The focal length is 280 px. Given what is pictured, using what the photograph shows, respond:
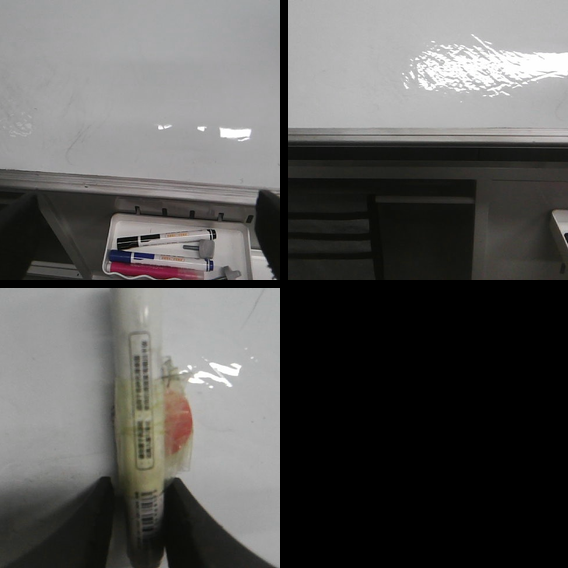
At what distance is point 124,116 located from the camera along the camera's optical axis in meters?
0.292

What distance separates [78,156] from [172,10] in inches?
6.87

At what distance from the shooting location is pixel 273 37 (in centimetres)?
25.9

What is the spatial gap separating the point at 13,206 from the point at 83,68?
0.712ft

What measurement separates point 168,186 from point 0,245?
215 mm

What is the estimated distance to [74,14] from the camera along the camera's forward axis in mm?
287

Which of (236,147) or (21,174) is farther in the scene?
(21,174)

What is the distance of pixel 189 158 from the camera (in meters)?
0.286

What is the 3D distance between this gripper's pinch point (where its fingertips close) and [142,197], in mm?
181

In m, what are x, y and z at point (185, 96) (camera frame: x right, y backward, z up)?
(0.045, -0.279, 0.043)

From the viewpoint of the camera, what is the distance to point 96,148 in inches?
11.86

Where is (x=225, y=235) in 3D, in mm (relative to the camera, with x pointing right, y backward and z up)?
(122, -407, -135)

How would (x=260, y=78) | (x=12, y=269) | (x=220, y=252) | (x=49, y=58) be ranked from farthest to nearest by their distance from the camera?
1. (x=220, y=252)
2. (x=49, y=58)
3. (x=260, y=78)
4. (x=12, y=269)

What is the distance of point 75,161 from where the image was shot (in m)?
0.307

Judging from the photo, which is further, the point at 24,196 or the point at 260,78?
the point at 260,78

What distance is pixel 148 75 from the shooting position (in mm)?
283

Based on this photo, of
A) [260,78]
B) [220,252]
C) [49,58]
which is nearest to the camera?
[260,78]

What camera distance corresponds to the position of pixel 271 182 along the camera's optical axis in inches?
10.85

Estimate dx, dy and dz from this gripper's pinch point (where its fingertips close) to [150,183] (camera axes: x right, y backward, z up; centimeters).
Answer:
(0.6, -17.6, -1.5)

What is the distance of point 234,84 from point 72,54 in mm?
164

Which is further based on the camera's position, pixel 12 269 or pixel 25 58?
pixel 25 58

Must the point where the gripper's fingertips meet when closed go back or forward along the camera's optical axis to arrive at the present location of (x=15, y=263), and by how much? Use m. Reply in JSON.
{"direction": "back", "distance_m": 0.019}

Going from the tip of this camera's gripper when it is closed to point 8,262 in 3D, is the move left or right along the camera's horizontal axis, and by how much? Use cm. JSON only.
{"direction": "left", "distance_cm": 4.6}

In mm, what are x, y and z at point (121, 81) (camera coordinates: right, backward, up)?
(-19, -288, 59)

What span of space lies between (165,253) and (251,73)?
0.268m

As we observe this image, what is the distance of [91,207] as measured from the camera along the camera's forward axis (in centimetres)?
42.3

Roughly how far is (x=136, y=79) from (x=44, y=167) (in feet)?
0.449
